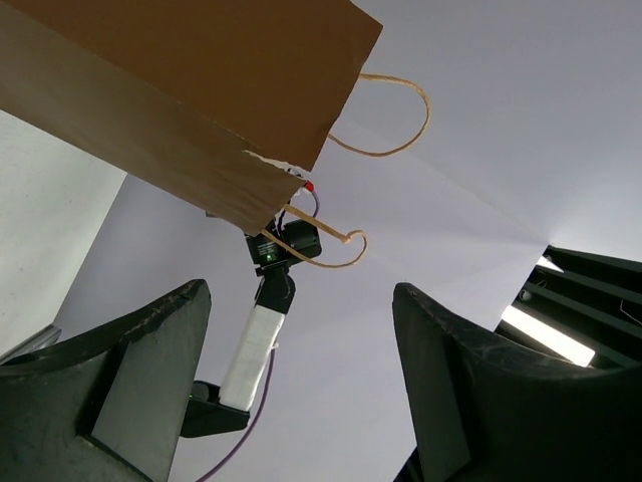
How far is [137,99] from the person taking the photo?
0.201m

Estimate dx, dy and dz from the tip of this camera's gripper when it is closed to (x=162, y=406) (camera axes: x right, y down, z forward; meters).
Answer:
(-0.034, 0.025, -0.047)

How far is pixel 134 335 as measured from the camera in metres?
0.090

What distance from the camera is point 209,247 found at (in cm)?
89.0

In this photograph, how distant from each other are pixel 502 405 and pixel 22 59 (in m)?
0.284

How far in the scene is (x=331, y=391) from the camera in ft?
3.173

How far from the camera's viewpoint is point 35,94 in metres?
0.269

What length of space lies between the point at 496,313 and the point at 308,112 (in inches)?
37.59

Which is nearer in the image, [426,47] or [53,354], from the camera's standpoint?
[53,354]

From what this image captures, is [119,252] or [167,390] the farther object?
[119,252]

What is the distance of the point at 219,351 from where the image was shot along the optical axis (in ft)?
3.048

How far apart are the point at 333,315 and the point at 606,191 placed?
586mm

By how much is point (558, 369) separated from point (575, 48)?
1.399ft

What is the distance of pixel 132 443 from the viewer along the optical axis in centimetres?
8.6

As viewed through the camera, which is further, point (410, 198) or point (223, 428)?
point (410, 198)

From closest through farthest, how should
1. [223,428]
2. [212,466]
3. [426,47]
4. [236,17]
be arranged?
[236,17] < [426,47] < [223,428] < [212,466]

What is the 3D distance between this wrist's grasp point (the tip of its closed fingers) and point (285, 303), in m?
0.523

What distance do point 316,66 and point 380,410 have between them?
37.33 inches

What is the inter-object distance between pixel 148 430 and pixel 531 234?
3.483 feet

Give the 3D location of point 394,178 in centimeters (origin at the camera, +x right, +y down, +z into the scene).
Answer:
(19.0, -15.6, 91.6)

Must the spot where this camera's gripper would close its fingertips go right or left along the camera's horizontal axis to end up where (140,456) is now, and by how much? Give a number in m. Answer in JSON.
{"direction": "left", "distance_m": 0.035}

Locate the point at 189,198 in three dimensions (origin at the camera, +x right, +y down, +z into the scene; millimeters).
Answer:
(-108, -41, 342)

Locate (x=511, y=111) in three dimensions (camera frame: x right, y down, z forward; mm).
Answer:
(269, -181, 532)

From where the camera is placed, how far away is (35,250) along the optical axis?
58.9cm

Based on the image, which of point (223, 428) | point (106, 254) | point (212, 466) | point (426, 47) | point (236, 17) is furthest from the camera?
point (212, 466)

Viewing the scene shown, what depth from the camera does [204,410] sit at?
637mm

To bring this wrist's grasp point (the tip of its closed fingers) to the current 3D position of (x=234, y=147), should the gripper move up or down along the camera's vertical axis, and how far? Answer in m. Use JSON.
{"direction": "up", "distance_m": 0.068}
